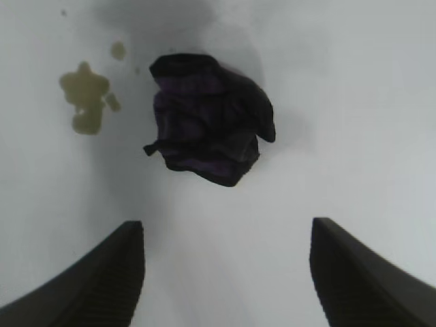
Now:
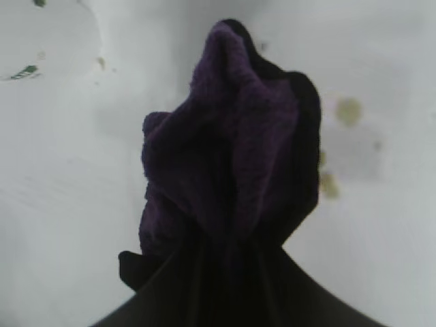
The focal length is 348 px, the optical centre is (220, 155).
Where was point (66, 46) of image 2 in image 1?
out of view
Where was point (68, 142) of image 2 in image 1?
out of view
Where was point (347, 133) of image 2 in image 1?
[118, 62]
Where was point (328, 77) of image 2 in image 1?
[100, 24]
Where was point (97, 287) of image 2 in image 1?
out of view
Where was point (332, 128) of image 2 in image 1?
[109, 60]
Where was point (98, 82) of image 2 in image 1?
out of view
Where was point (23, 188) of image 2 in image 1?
out of view
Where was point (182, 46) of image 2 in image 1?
out of view
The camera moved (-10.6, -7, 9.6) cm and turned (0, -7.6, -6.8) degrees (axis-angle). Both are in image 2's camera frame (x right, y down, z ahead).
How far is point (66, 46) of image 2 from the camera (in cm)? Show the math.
Match in image 1: out of view, so can't triangulate
Depth ≈ 24.2 cm
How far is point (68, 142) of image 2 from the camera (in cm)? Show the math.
Match in image 1: out of view, so can't triangulate
Depth ≈ 29.2 cm
